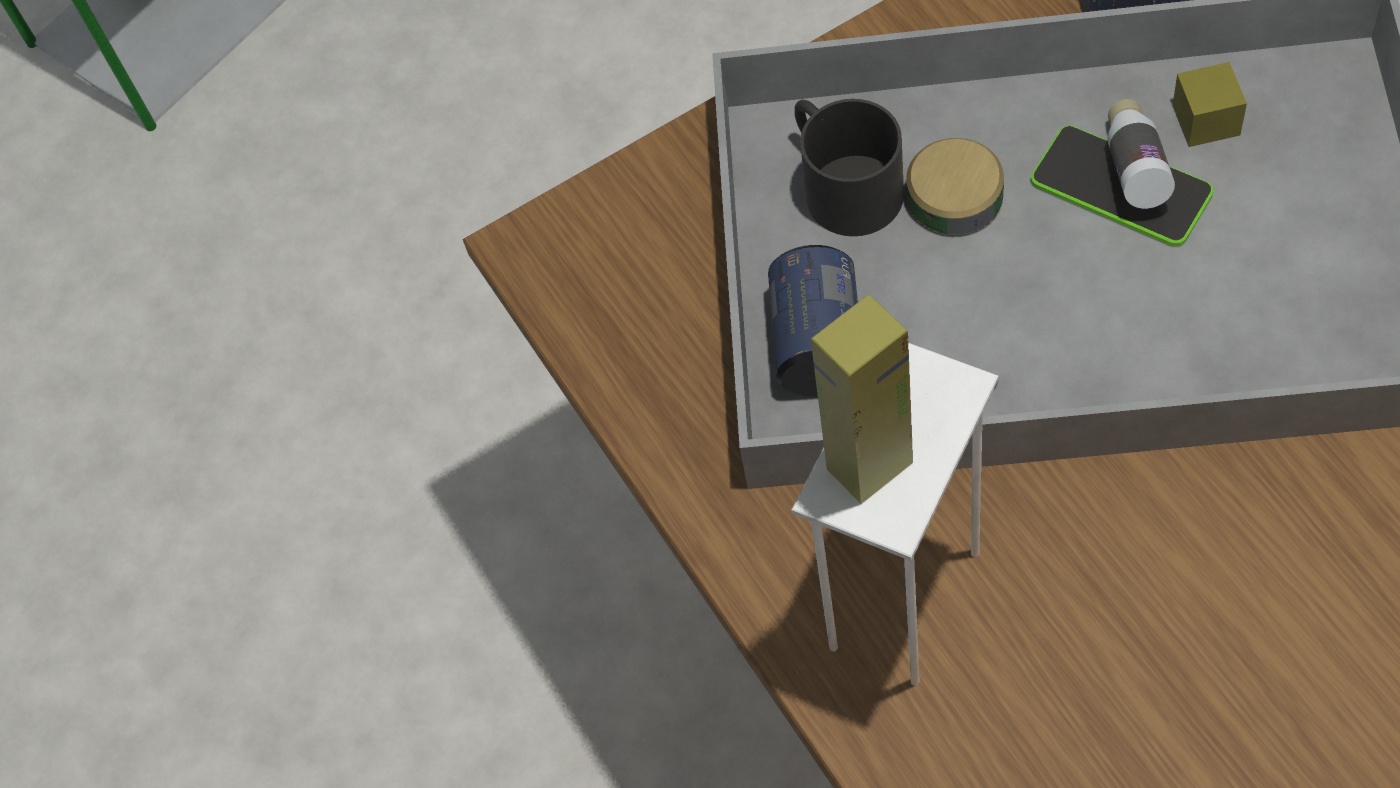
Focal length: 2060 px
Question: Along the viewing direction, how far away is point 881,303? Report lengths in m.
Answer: 1.79 m.

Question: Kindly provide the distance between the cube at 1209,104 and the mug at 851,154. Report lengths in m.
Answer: 0.32 m.

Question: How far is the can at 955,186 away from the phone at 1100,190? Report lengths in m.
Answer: 0.13 m.

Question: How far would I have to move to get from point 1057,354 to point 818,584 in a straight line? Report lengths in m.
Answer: 0.29 m.

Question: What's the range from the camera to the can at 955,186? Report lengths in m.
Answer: 1.80 m.

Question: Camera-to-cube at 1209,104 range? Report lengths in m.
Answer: 1.79 m.

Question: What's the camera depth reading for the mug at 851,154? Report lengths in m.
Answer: 1.86 m.

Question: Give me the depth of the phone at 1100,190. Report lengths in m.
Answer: 1.81 m.

